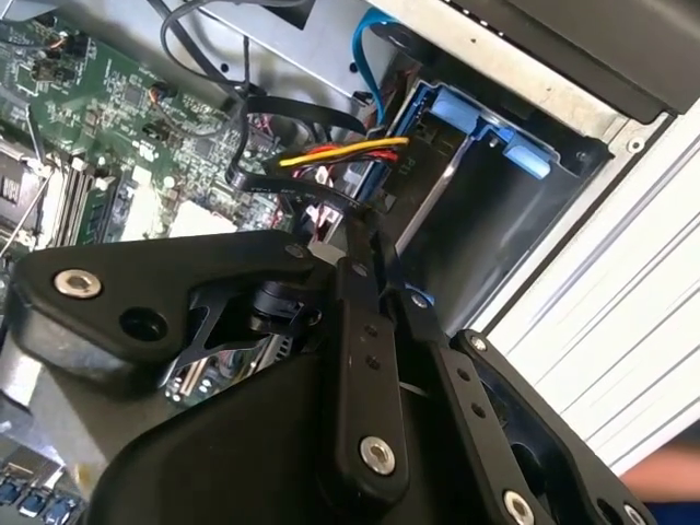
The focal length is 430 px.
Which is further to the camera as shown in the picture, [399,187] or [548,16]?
[399,187]

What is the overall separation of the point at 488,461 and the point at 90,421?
6.2 centimetres

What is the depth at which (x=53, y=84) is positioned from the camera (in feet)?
1.02

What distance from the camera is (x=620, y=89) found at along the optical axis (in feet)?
0.43

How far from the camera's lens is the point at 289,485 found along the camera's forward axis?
62 mm

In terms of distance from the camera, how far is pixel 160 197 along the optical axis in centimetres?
33.5

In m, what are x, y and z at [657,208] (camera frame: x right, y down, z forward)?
(0.224, -0.039, 0.311)

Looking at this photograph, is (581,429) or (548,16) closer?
(548,16)

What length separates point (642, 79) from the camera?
13.0 centimetres

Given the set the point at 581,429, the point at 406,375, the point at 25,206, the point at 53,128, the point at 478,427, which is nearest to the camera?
the point at 478,427

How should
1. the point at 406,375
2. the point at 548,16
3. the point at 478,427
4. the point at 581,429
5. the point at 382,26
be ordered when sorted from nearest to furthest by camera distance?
the point at 478,427, the point at 406,375, the point at 548,16, the point at 382,26, the point at 581,429

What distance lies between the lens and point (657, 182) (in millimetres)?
303

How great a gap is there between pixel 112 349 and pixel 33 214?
373 mm

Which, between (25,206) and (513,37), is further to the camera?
(25,206)

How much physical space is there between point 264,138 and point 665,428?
1.418 feet

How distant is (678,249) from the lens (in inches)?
12.63

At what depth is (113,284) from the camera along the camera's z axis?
0.07m

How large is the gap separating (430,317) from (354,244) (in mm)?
34

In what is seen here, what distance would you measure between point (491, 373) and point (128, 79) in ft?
1.03

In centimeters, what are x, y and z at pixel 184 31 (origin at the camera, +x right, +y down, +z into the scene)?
(-11.0, -15.5, 28.7)

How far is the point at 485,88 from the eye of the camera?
15.0cm

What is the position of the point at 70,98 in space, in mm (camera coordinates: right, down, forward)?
(-203, -119, 312)

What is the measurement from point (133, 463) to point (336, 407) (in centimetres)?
2.9
